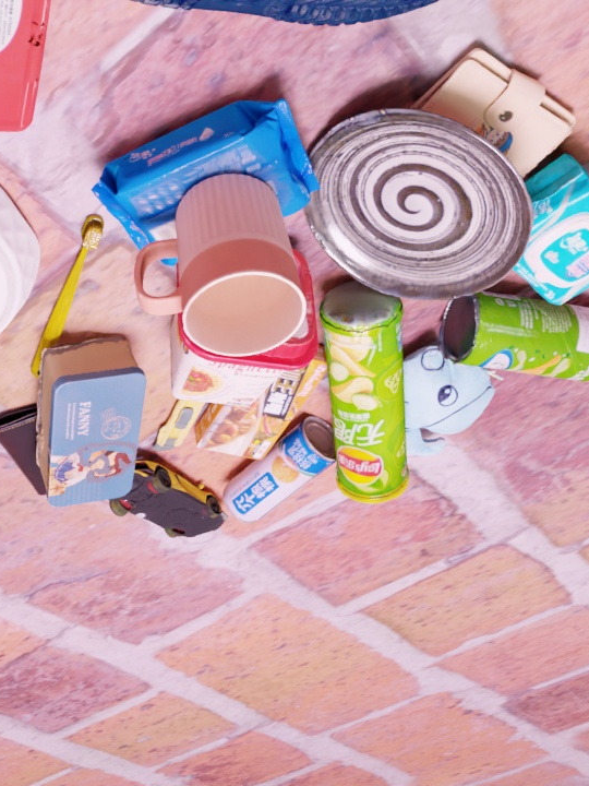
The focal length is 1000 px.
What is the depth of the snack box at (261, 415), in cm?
96.8
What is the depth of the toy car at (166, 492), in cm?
107.1
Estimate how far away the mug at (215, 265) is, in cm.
71.0
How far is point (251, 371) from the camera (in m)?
0.78
